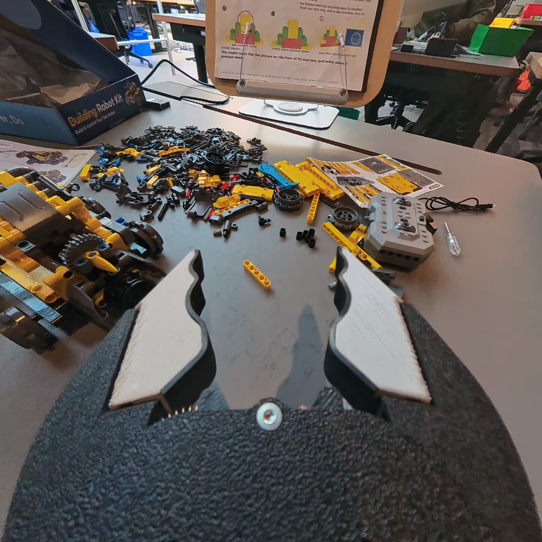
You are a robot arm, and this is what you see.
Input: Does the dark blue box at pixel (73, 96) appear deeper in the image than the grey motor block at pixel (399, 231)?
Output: yes
